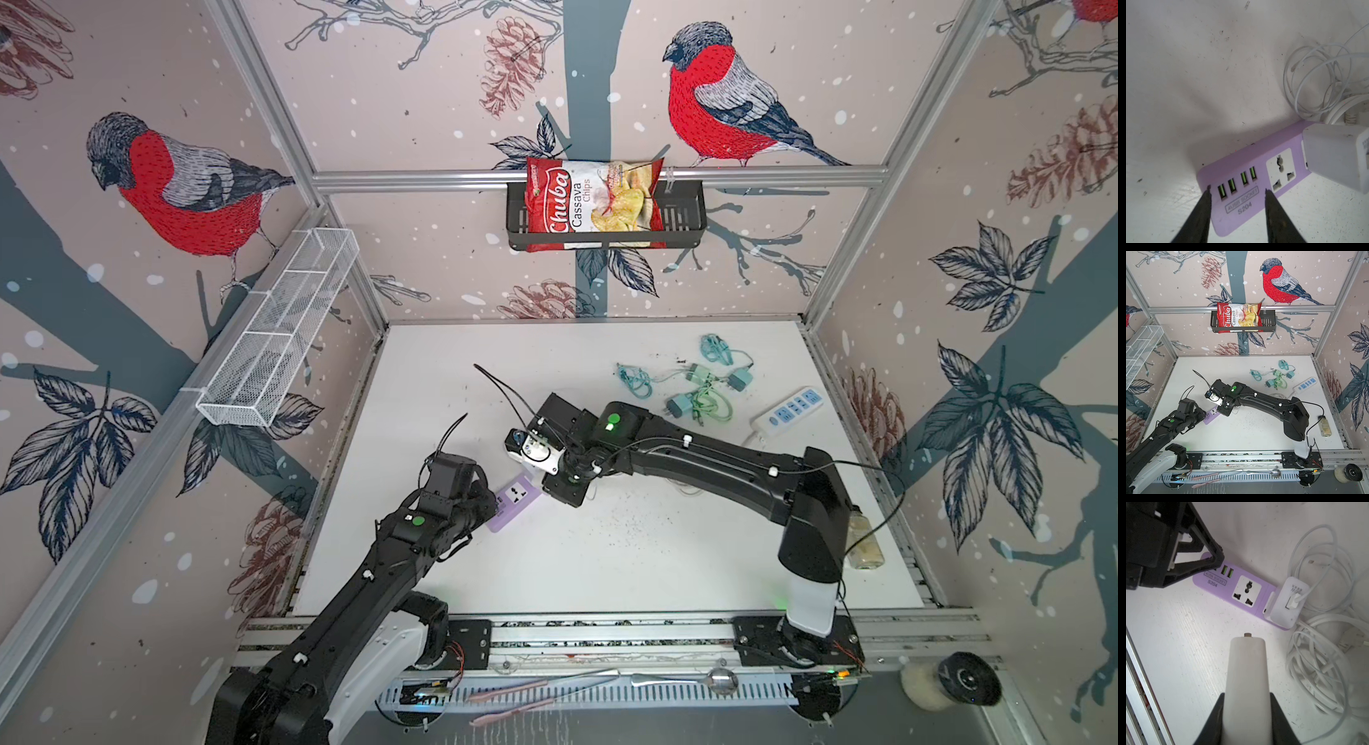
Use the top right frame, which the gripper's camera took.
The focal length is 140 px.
How far is it, along the gripper's heading, from the fingertips to the free universal socket seen at (1281, 168) (inches)? Roughly is fine. Just the number. 2
Is the free universal socket seen at (1281, 168) left or right of the robot hand? right
how much do we translate the arm in the plane normal to the approach direction to target the white charger seen at (1338, 155)
(Unit: inches) Roughly is fine. 4 to the right / 0 up
